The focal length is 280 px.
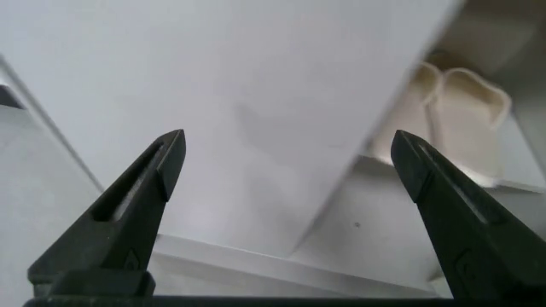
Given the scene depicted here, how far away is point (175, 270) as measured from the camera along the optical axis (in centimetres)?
35.8

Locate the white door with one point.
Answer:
(213,94)

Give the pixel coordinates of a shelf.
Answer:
(521, 149)

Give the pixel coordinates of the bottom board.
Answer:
(374, 243)
